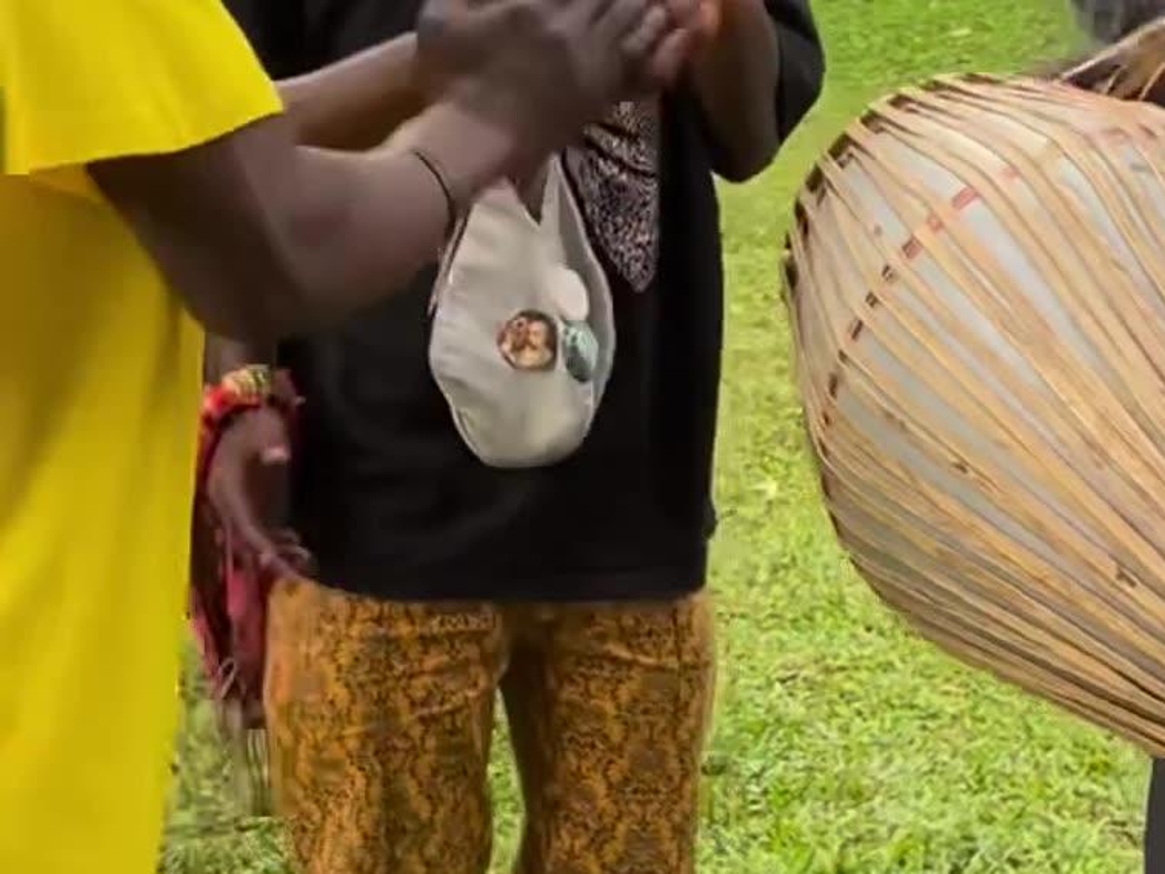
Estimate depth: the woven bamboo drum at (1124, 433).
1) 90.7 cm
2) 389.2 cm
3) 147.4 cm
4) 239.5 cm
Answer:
4
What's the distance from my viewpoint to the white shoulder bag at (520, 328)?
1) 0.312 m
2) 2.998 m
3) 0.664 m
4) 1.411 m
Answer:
2
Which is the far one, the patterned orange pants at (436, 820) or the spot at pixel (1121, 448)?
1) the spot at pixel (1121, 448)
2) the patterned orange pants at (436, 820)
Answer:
2
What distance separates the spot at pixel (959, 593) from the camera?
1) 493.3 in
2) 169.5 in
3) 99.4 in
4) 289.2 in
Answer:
3
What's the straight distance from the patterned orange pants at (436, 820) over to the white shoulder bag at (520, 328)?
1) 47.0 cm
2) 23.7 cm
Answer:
1
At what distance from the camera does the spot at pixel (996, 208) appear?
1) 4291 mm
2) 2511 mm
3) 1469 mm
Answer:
2
